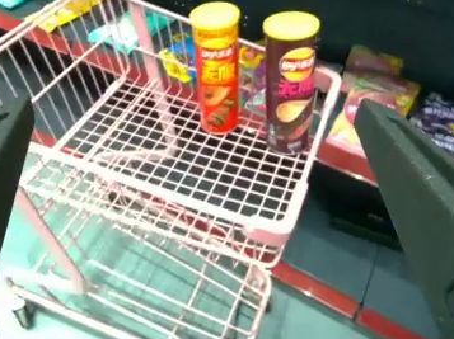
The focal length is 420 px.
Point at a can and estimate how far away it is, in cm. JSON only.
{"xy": [289, 27], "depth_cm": 52.4}
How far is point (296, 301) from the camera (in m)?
1.10
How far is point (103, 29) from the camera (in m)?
1.05
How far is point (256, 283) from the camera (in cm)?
104.8
